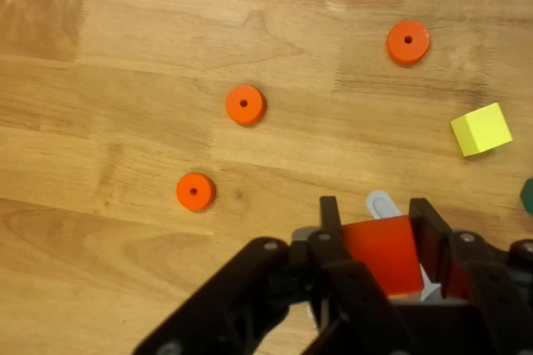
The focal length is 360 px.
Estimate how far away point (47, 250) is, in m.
0.383
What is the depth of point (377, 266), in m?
0.146
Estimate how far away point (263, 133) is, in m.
0.348
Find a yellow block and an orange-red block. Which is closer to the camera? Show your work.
Yellow block: pixel (482, 132), depth ≈ 29.4 cm
Orange-red block: pixel (379, 238), depth ≈ 15.0 cm
Depths: 15.0 < 29.4
Closer: orange-red block
